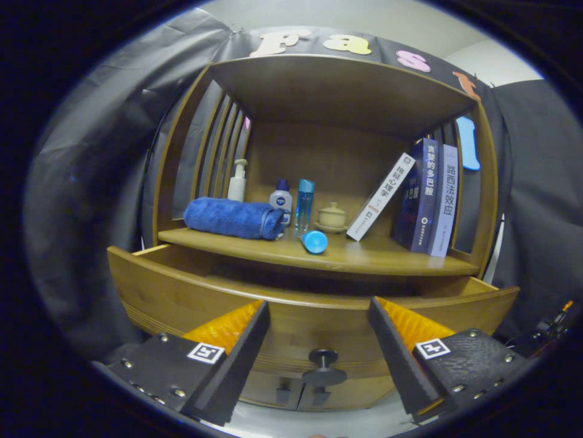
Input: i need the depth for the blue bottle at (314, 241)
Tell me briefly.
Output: 271 mm or so.
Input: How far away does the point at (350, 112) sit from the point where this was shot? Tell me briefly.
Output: 454 mm from the camera.
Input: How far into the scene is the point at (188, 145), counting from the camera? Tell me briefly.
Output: Around 638 mm.
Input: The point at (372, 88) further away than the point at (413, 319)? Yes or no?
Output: Yes.
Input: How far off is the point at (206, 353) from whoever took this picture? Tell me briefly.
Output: About 64 mm from the camera.
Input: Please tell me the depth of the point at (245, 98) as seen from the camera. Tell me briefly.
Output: Roughly 441 mm from the viewpoint.
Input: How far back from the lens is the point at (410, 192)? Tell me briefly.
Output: Estimated at 401 mm.
